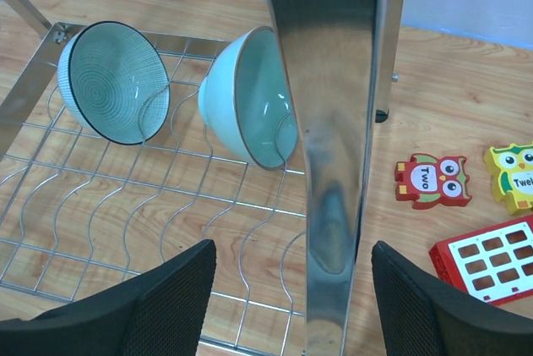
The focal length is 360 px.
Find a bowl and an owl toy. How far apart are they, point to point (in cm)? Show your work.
Bowl: pixel (112, 79), depth ≈ 35.4 cm
Owl toy: pixel (431, 178), depth ≈ 35.7 cm
Gap across the image ≈ 32.7 cm
Depth gap = 35.7 - 35.4 = 0.3 cm
Total distance = √(gap across the image² + depth gap²) = √(32.7² + 0.3²) = 32.7 cm
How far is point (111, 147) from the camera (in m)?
0.429
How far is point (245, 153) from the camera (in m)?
0.288
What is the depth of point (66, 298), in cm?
36.0
